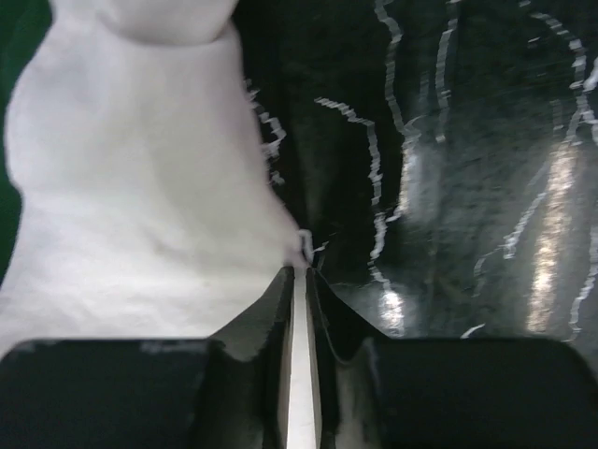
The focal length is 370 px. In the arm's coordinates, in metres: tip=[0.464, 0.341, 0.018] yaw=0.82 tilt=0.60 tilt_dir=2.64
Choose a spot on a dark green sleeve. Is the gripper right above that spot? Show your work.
Dark green sleeve: pixel (23, 18)
Spot straight below the gripper: (298, 276)
Offset right in the image ≈ -0.089 m
Offset up in the image ≈ 0.094 m
Image right, in the arm's axes = (cos(yaw), sin(yaw)) = (cos(0.82), sin(0.82)) = (0.682, 0.731)
Image up, in the arm's axes = (-sin(yaw), cos(yaw)) = (-0.731, 0.682)
Move = offset right · image right + offset up · image up = -0.089 · (0.682, 0.731) + 0.094 · (-0.731, 0.682) = (-0.129, -0.001) m
Goal = tip + move = (0.464, 0.341) + (-0.129, -0.001) = (0.335, 0.340) m
Distance to move = √((-0.129)² + (-0.001)²) = 0.129 m
Lined up (within 0.02 m)? 0.129 ≥ 0.02, so no
